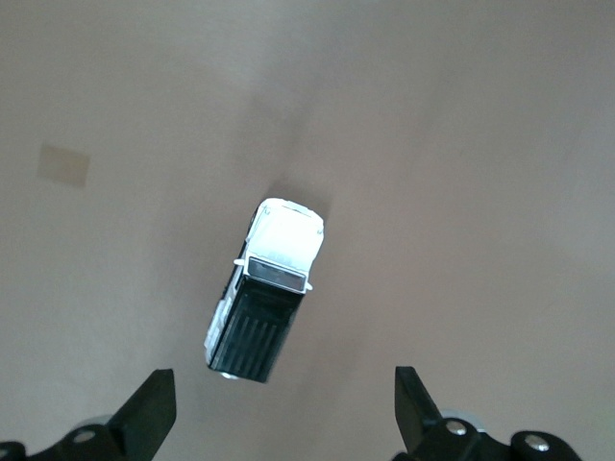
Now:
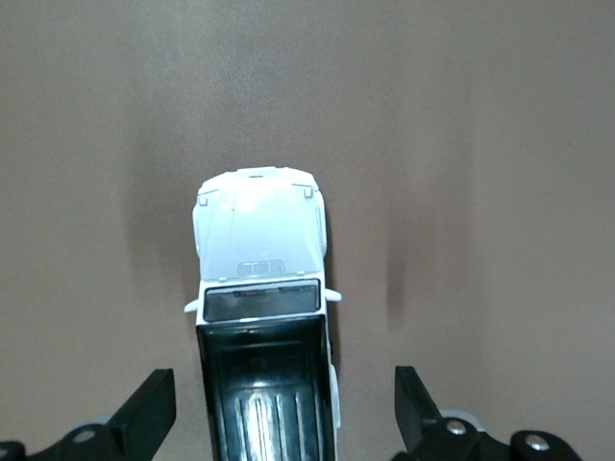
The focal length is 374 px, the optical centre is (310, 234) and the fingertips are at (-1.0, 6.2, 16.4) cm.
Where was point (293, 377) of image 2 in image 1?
[277, 317]
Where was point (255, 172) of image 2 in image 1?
[296, 209]
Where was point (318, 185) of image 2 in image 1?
[323, 230]
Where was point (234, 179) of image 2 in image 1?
[286, 209]
